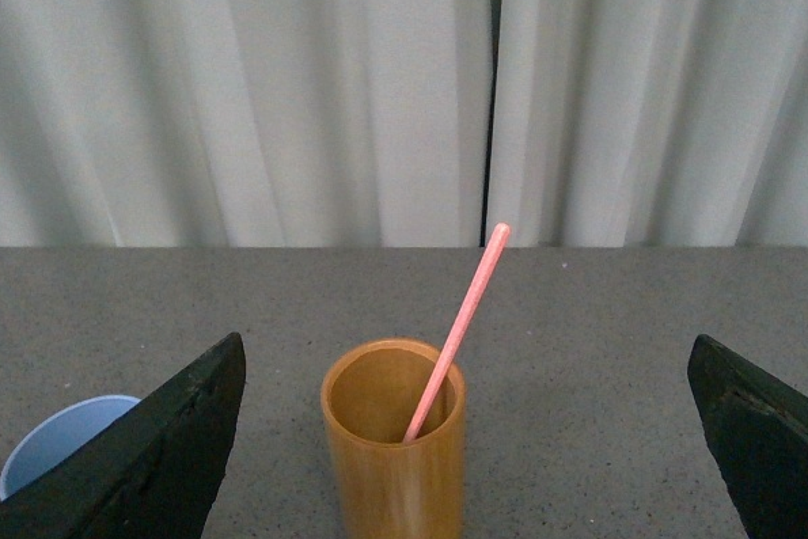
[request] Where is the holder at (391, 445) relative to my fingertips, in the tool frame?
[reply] left 1.9 cm, then down 16.3 cm, then forward 10.6 cm
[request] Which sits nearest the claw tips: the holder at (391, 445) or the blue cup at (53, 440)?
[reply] the holder
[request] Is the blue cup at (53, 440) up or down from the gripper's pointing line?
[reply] down
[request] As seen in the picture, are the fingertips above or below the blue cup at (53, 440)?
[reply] above
